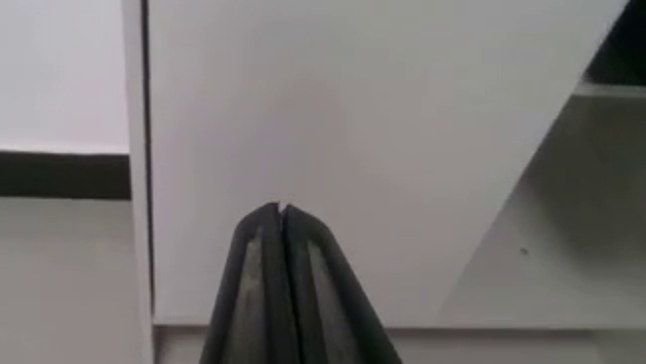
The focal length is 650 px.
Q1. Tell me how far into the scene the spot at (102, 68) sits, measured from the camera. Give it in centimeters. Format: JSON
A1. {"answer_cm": 70.2}

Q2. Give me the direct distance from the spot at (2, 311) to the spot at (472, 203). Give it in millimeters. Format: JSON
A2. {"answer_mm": 522}

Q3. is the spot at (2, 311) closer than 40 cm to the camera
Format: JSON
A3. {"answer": false}

